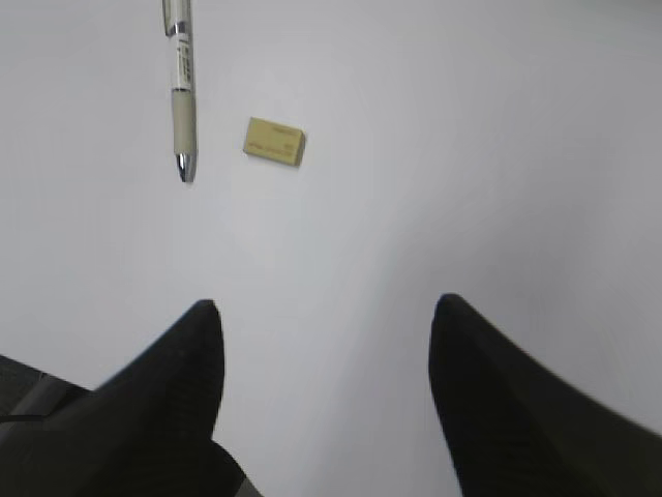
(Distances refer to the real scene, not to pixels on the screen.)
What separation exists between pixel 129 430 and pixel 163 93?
274 millimetres

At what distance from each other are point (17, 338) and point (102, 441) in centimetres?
29.8

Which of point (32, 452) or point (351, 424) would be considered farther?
point (351, 424)

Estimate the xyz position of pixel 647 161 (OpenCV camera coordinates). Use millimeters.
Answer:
(183, -40, 299)

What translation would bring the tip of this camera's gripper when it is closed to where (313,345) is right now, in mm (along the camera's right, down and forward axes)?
(-10, 44, 186)

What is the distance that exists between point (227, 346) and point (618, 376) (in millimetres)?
231

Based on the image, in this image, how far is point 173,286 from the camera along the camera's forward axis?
1.016ft

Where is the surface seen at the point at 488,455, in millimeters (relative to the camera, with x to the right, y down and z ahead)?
(26, 38, 86)

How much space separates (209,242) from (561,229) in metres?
0.210

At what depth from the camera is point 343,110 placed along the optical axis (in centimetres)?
30.6

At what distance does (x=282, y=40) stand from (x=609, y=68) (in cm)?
19.3

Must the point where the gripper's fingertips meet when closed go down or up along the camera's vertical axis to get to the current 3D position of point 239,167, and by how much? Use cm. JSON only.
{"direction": "up", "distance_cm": 6.3}

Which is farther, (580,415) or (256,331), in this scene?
(256,331)

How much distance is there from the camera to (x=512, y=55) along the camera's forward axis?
0.302m

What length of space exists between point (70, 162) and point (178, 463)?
271mm

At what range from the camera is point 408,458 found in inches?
11.98

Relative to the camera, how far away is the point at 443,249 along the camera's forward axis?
0.996 feet

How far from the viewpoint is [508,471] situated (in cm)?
7.6

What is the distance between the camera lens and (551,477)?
62 millimetres

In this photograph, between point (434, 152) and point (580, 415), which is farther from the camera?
point (434, 152)

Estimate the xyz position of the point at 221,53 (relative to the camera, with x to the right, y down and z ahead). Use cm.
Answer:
(-6.7, -10.7, 30.9)

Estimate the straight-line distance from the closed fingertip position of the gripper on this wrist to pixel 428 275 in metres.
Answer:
0.192

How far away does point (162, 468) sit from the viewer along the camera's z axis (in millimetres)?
81

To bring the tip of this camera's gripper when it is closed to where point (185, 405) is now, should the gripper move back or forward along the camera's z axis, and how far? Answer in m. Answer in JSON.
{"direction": "back", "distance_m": 0.028}

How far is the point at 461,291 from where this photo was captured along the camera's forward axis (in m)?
0.303
